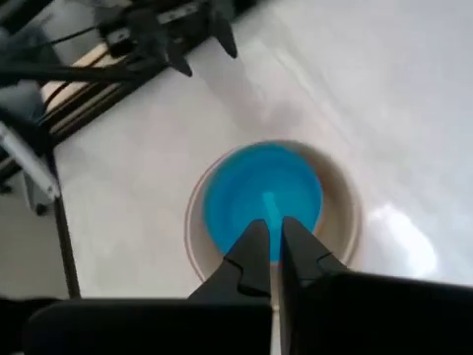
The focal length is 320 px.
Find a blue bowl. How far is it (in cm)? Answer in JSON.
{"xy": [265, 186], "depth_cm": 32.1}
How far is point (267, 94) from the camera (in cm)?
46.4
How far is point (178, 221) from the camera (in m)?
0.448
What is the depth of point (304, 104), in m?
0.435
